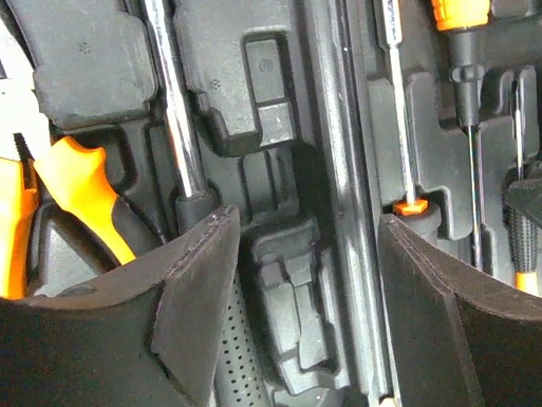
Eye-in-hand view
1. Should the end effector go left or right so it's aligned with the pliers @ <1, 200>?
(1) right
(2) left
2
